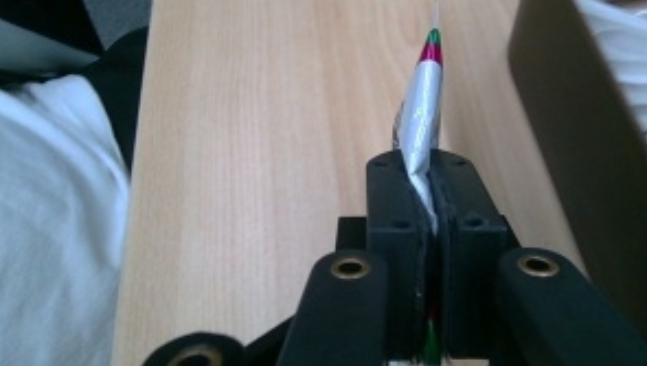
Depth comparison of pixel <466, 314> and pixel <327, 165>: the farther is pixel <327, 165>.
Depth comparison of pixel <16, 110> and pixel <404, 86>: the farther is pixel <16, 110>.
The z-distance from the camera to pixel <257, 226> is 185 millimetres.
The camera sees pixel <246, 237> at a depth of 184 millimetres.
